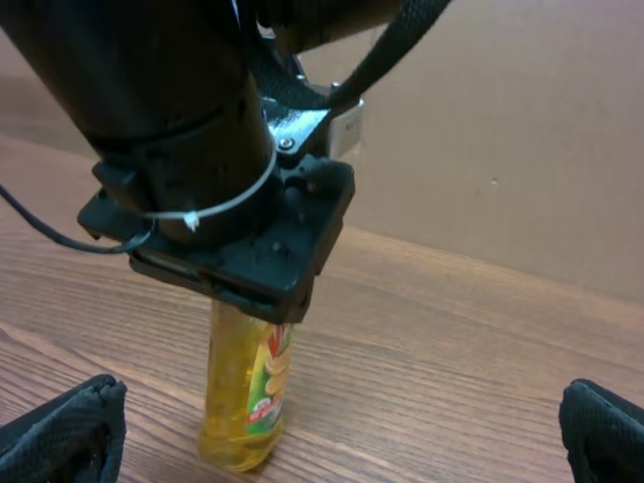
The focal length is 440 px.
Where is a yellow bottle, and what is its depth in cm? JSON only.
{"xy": [251, 342], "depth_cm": 22.6}
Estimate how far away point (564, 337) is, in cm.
47.8
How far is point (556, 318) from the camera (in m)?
0.514
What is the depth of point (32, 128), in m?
0.779
